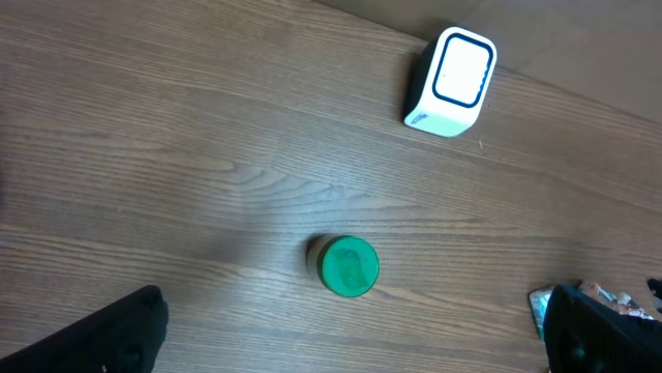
> Does the ribbed green lid seen at (x=348, y=260) measure less than 2 inches from side to side?
No.
> Estimate depth: the ribbed green lid seen at (x=348, y=260).
About 14.4 inches.
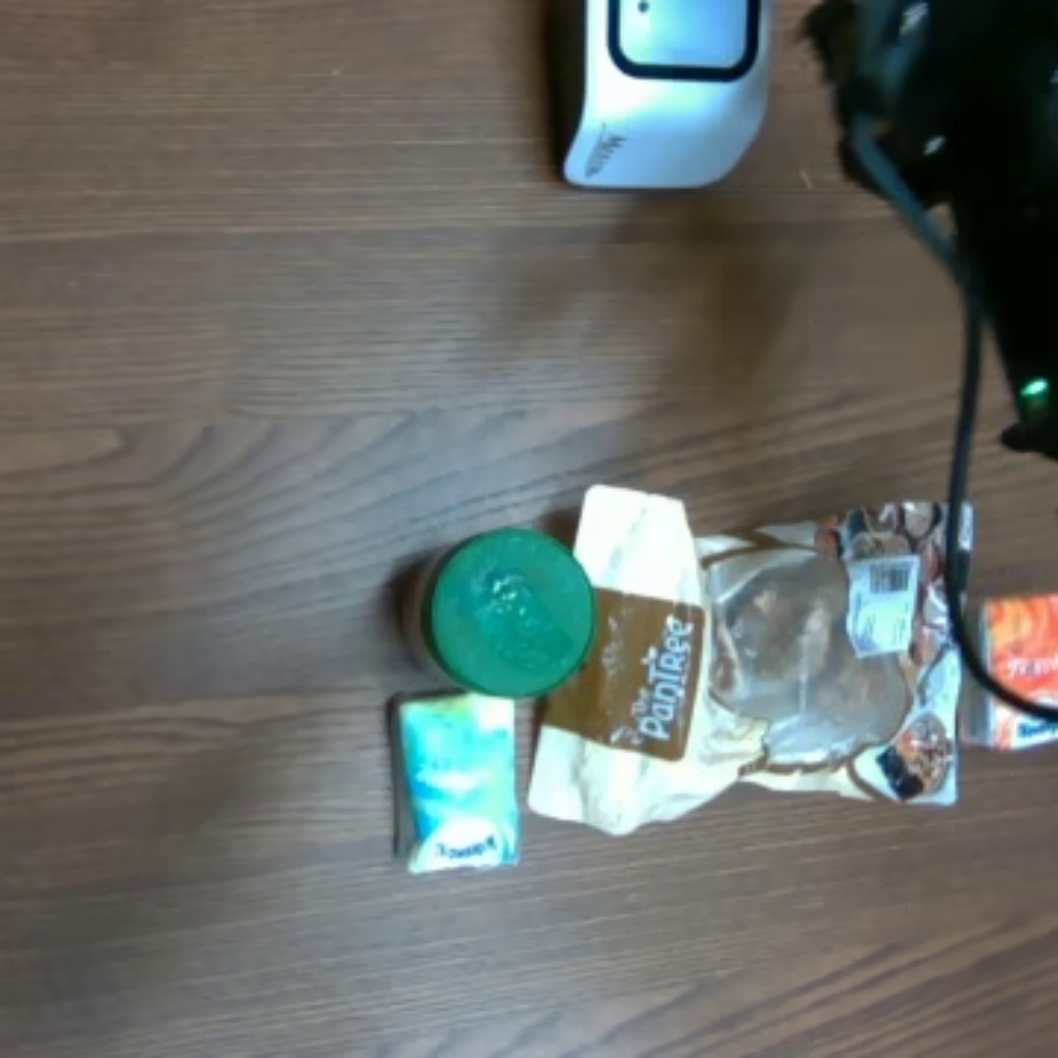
> Estimate depth: the ribbed green lid seen at (x=515, y=598).
About 14.5 inches.
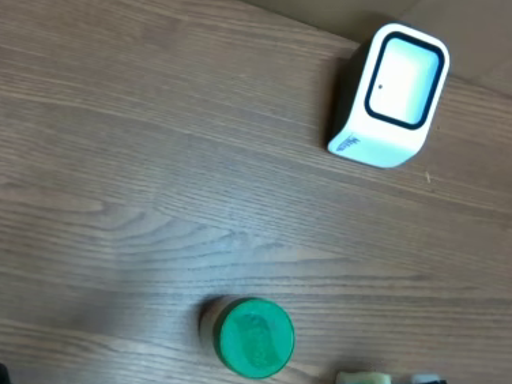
> Estimate depth: the ribbed green lid seen at (x=253, y=334).
About 14.4 inches.
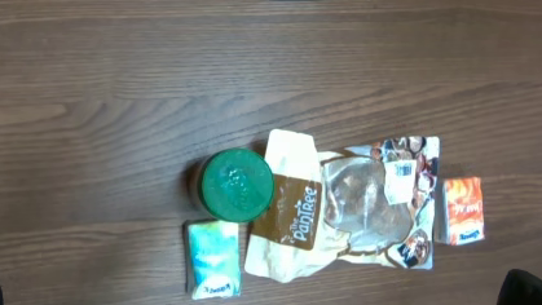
> Estimate depth: the ribbed green lid seen at (x=237, y=177).
About 14.5 inches.
